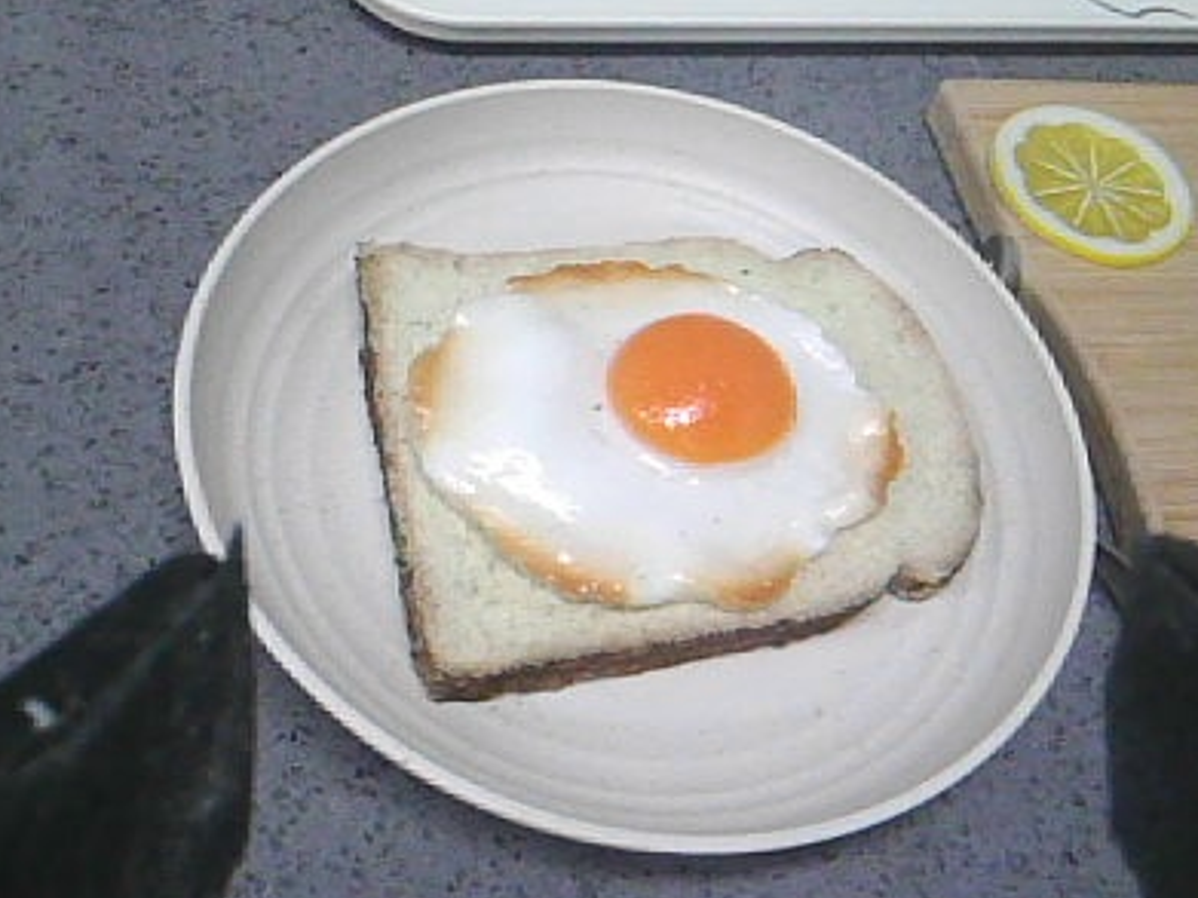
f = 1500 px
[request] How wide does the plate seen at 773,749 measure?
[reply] 19.5 cm.
